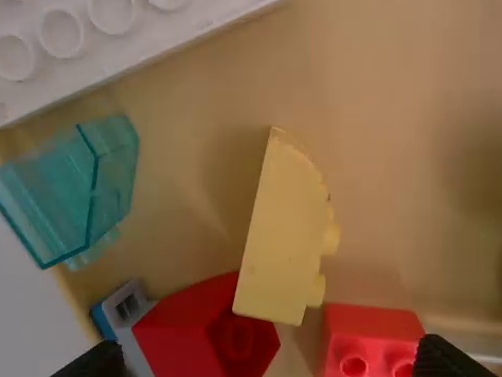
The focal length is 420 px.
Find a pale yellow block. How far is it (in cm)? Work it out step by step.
Location: (293, 228)
Opposite edges: (251, 219), (339, 238)
Span in the image = sqrt((339 - 251)^2 + (238 - 219)^2) = 90 px
Physical span ≈ 2.5 cm
Depth = focal length * physical span / span in the image = 420 * 2.5 / 90 = 11.7 cm
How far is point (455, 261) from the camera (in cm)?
14.3
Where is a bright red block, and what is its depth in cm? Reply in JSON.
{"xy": [209, 355], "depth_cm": 12.4}
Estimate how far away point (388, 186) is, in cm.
13.6
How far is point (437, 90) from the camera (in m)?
0.126
